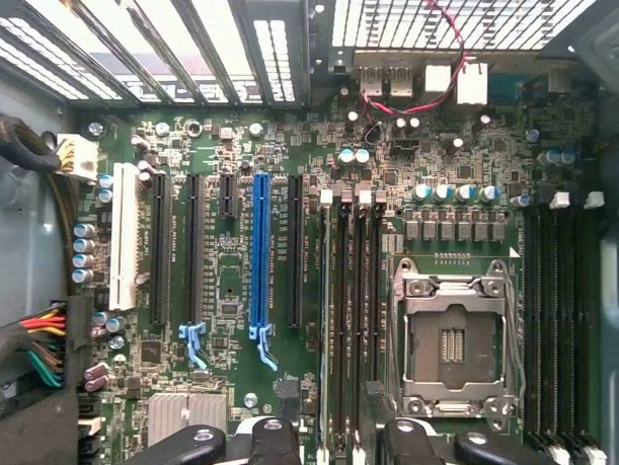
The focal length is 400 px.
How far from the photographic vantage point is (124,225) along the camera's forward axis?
233 millimetres

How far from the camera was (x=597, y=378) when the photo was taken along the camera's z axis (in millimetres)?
237

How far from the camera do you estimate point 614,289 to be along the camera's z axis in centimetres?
23.5

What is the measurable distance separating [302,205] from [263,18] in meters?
0.110

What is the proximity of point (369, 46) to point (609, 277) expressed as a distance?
19.7 centimetres

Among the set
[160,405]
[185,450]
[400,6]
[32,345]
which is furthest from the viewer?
[160,405]

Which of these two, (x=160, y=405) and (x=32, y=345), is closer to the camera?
(x=32, y=345)

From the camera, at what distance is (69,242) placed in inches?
9.55

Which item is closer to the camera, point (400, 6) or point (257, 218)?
point (400, 6)

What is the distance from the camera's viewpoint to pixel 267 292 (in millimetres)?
241

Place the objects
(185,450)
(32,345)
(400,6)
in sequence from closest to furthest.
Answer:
(185,450)
(400,6)
(32,345)

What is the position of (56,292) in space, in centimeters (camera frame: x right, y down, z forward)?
(-15.1, 3.6, 23.7)

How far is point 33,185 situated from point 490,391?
11.30 inches

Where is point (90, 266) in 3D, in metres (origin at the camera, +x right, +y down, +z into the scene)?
(-0.134, 0.021, 0.243)

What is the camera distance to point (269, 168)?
0.811 feet

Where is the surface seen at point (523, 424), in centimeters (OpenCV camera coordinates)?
(12.9, 11.6, 23.6)

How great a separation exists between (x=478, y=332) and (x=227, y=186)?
174mm

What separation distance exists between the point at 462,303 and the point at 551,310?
0.184 ft

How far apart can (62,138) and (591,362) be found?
33.8 centimetres

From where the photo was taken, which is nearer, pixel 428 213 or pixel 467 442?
pixel 467 442

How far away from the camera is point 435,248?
243 millimetres

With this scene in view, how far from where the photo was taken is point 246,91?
8.87 inches

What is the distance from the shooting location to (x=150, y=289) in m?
0.236
